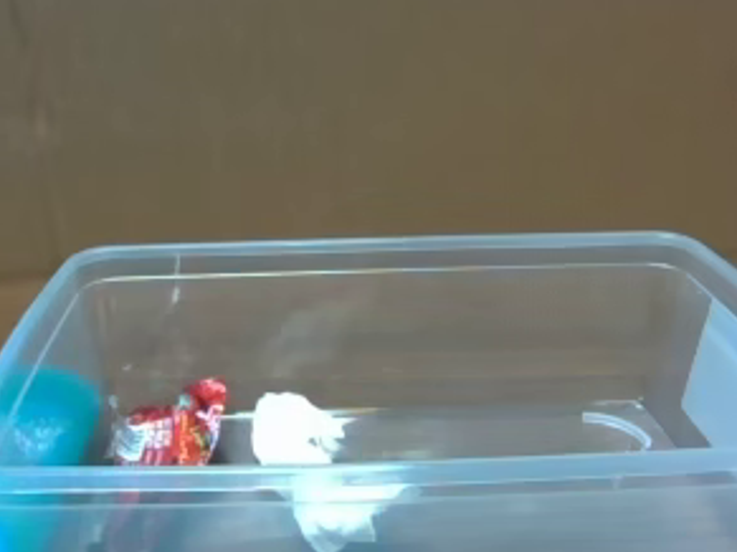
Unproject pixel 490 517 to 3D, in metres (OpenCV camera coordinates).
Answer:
(0.039, 0.078, 0.264)

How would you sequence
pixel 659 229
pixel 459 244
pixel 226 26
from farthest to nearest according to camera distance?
pixel 659 229, pixel 226 26, pixel 459 244

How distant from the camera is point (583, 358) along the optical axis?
445mm

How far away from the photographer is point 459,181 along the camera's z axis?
61.4cm

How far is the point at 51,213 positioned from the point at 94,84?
0.104m

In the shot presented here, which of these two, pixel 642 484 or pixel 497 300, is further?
pixel 497 300

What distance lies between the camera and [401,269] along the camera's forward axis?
16.58 inches

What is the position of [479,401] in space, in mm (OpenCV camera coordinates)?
(60, 69, 451)

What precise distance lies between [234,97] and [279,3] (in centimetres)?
7.0

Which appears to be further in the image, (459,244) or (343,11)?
(343,11)

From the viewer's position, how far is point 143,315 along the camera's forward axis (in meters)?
0.414

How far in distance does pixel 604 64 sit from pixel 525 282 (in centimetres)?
23.4

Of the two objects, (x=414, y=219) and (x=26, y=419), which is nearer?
(x=26, y=419)

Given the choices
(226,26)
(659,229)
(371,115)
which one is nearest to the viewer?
(226,26)

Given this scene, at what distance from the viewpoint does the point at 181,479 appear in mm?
248

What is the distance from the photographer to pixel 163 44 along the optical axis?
551mm

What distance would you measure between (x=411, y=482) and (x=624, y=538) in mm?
79

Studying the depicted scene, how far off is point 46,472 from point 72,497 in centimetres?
1.2

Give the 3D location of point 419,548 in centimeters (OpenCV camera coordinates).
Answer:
(1.6, 8.9, 26.9)

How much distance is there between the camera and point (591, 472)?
0.258 metres

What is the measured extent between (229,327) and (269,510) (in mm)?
181

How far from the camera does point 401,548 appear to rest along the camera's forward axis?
26.8cm

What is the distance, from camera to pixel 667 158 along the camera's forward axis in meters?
0.622
